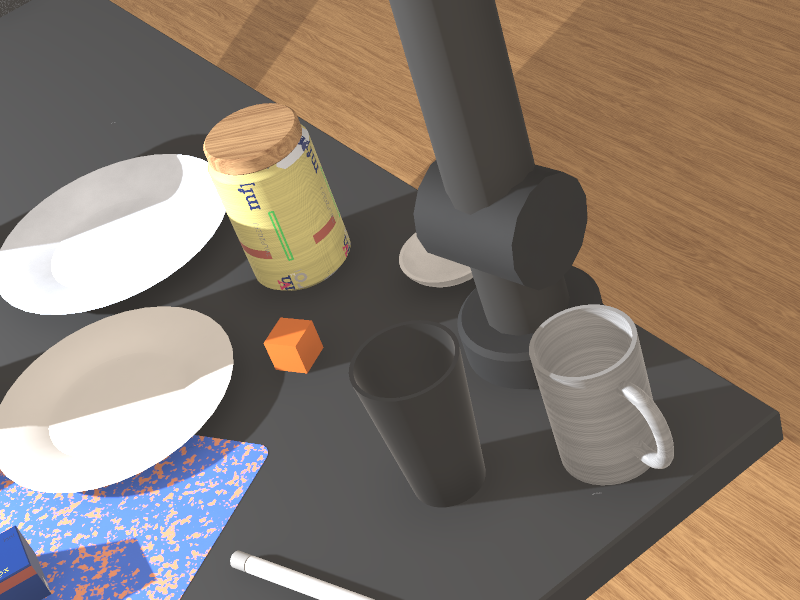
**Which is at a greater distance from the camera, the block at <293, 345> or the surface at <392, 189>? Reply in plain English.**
The surface at <392, 189>, I'd say.

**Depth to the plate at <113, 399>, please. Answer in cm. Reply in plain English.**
That's 109.5 cm.

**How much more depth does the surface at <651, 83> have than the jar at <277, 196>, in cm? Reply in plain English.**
Depth difference is 168.1 cm.

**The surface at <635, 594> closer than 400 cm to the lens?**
yes

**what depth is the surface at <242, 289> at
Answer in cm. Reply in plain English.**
It's about 116.4 cm away.

